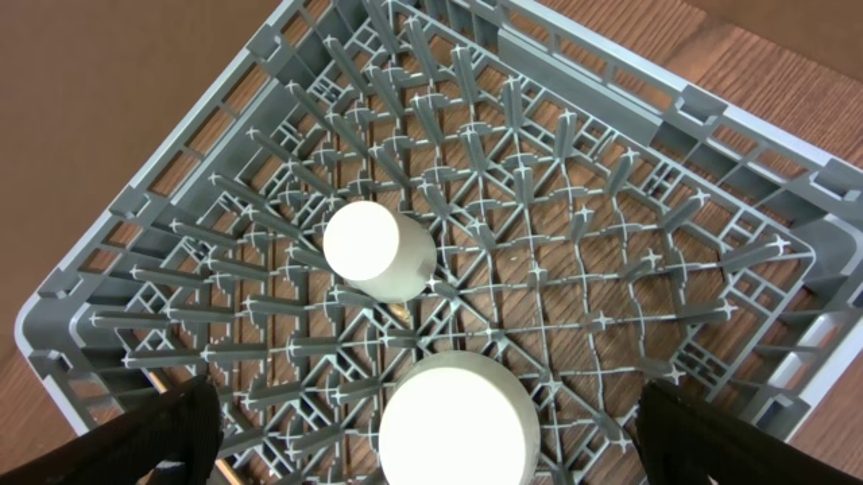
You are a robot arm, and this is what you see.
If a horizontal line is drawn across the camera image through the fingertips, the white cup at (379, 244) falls above it.
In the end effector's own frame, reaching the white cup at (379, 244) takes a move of 35 mm to the left, 57 mm down and 203 mm forward.
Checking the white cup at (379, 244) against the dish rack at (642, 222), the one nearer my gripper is the white cup.
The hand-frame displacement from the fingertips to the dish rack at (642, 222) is 181 mm to the right, 68 mm down and 272 mm forward.
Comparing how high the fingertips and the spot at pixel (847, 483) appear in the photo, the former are higher.
